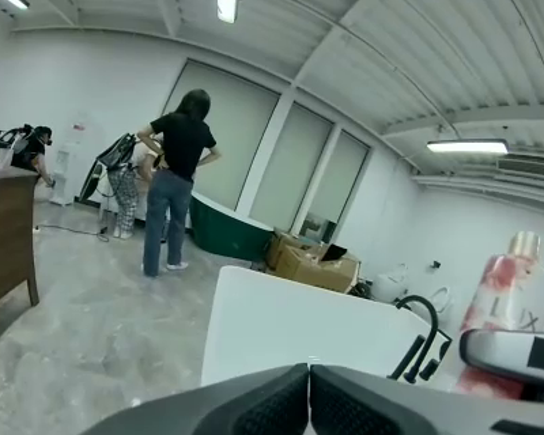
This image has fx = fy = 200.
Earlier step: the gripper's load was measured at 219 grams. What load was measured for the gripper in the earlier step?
The gripper's load was measured at 219 grams.
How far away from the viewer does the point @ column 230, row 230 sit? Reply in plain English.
The camera sees the point @ column 230, row 230 at a depth of 277cm.
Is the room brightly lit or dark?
Brightly lit
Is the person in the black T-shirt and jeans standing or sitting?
Standing
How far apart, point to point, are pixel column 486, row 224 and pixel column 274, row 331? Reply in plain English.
As the crow flies, pixel column 486, row 224 to pixel column 274, row 331 is 388cm.
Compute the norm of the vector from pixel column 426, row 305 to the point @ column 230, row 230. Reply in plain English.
The Euclidean distance from pixel column 426, row 305 to the point @ column 230, row 230 measures 248cm.
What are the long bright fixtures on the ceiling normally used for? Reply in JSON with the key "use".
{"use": "lighting the room"}
